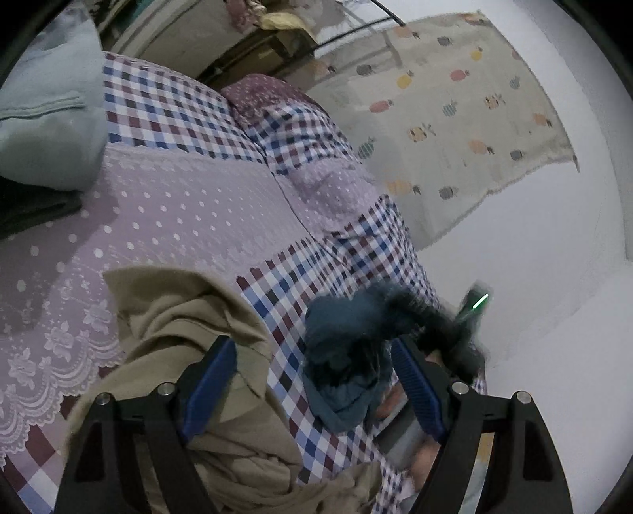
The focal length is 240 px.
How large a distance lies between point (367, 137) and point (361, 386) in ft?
3.723

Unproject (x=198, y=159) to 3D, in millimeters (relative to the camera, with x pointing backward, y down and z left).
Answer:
(-367, -205, 204)

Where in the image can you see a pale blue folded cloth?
(47,118)

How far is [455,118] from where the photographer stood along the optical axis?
0.911 m

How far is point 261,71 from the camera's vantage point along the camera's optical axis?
85.3cm

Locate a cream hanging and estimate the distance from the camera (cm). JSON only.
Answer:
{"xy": [454, 118], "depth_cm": 91.3}

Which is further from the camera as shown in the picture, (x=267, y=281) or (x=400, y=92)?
(x=400, y=92)

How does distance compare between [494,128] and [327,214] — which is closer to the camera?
[327,214]

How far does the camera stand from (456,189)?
1.044 metres

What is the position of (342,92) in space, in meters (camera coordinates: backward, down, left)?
(-1.003, -0.944, -0.156)

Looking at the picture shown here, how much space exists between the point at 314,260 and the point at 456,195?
3.058ft

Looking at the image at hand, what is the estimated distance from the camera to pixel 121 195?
19.5cm

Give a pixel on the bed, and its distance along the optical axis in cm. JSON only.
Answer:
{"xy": [178, 206], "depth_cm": 28.9}

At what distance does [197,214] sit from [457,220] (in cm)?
122.8

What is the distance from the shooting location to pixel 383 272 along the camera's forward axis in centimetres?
77.0

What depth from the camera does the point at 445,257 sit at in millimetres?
1172

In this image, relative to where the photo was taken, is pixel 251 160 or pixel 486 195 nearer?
pixel 251 160

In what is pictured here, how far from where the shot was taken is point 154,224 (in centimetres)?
23.6

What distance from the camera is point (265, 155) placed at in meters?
0.647

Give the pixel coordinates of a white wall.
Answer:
(554, 245)

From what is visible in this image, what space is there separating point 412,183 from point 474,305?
3.405 feet

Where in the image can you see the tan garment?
[190,328]
